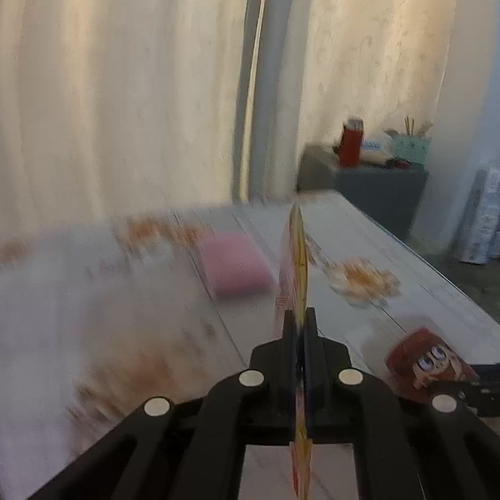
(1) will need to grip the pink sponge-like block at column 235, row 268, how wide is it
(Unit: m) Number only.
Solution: 0.080
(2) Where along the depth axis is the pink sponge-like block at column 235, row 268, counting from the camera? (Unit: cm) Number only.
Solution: 35.9
